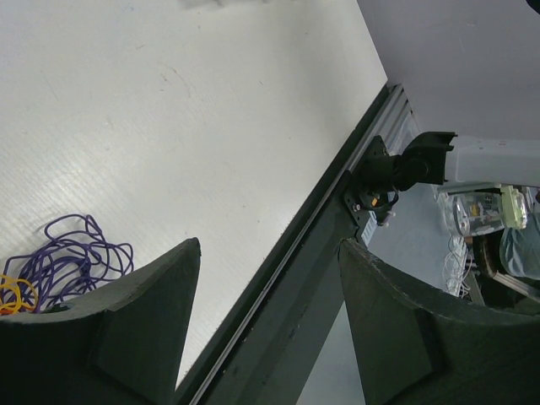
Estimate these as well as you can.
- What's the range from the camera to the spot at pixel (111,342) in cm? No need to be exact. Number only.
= 7
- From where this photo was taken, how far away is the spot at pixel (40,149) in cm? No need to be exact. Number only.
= 25
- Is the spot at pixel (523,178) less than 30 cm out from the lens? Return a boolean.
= false
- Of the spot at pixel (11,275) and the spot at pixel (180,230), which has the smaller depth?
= spot at pixel (11,275)
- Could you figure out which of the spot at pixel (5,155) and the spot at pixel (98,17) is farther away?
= spot at pixel (98,17)
